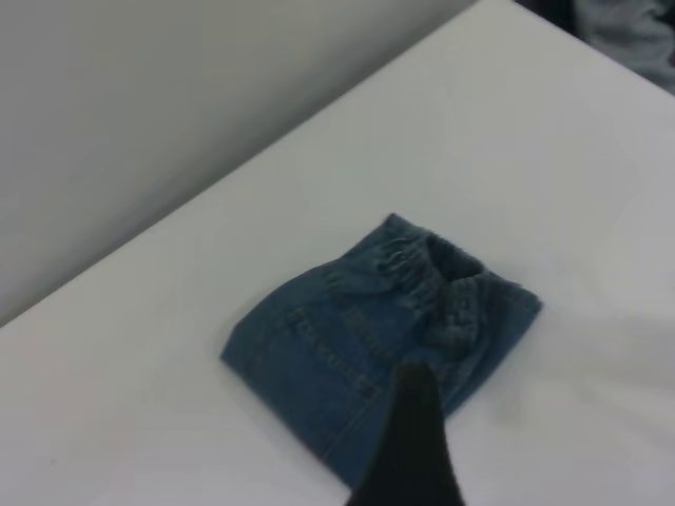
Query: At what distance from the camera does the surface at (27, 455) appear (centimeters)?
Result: 54.7
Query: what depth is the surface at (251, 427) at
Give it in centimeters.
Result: 54.2
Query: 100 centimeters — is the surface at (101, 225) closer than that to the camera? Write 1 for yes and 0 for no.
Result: 1
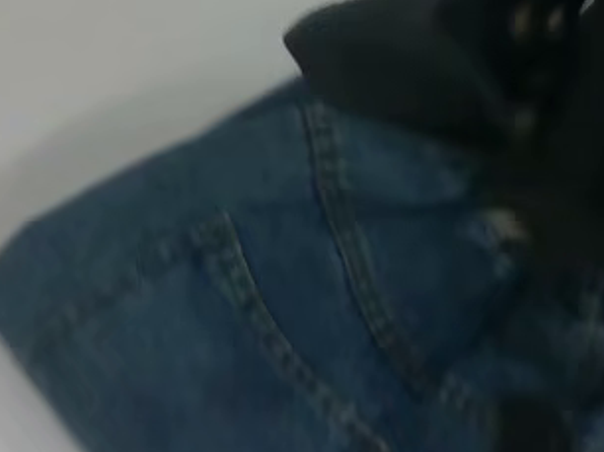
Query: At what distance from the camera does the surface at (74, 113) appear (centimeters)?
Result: 40.6
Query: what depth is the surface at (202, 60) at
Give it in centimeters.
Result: 41.6
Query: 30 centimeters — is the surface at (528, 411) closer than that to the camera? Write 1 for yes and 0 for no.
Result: 1
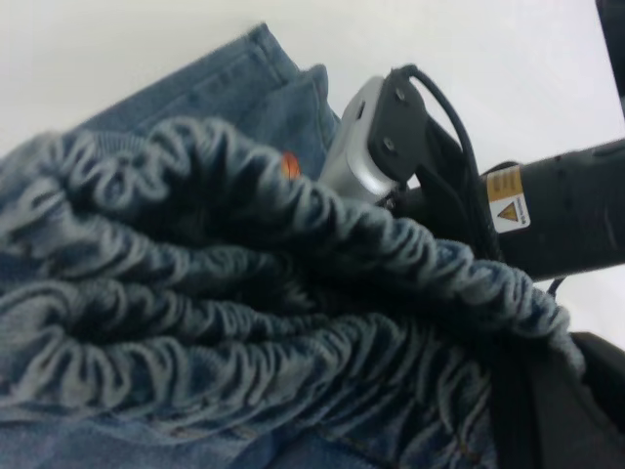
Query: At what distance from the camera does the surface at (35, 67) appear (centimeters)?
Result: 29.6
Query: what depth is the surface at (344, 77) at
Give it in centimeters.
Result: 41.8
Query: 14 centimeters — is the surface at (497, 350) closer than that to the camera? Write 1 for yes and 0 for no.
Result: 1
